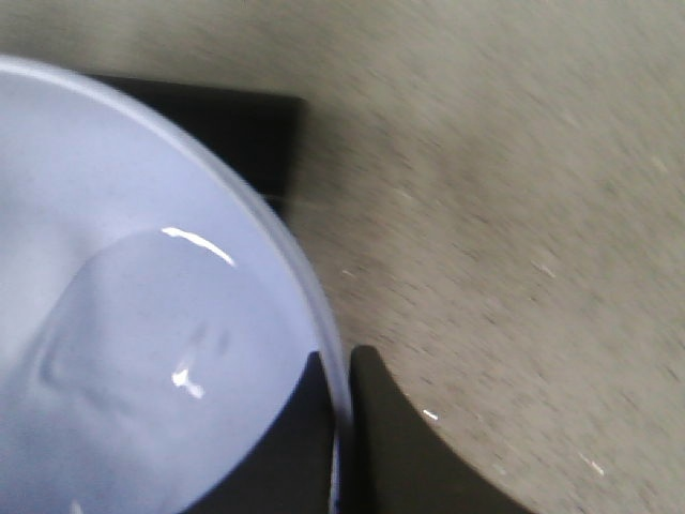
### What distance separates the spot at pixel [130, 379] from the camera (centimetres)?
14.7 centimetres.

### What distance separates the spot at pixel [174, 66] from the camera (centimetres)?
36.7 centimetres.

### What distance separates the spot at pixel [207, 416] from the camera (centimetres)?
14.3 centimetres.

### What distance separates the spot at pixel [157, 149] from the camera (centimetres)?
12.5 centimetres.

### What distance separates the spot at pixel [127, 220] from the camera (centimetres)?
14.3 centimetres.

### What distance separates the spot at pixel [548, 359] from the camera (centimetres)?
28.2 centimetres.

